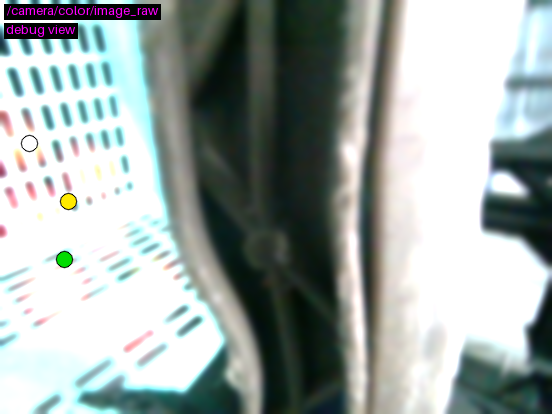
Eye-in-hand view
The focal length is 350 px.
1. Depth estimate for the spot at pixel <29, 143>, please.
~24.1 cm
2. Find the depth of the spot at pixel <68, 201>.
~27.3 cm
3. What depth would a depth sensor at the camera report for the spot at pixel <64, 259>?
~26.9 cm
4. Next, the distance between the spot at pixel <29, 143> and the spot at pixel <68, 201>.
~5.2 cm
